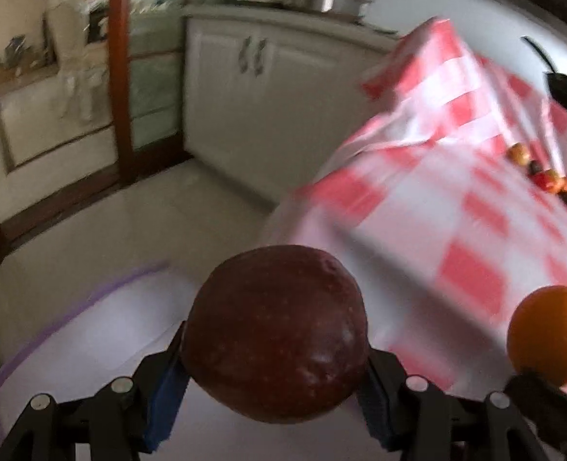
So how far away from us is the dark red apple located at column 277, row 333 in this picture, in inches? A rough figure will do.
3 in.

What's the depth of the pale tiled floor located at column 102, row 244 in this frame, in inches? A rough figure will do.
39 in.

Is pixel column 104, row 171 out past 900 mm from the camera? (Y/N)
Y.

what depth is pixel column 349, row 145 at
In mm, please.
276 mm.

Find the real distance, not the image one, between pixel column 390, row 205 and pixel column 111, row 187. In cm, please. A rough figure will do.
139 cm.

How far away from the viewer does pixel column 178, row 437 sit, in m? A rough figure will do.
0.24 m.

